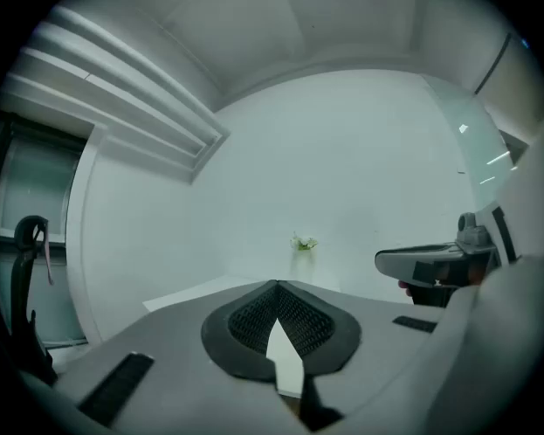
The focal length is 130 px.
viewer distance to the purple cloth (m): no purple cloth visible
distance from pixel 203,170 to pixel 210,250 (m): 0.787
small flower sprig position in the image: 303,245
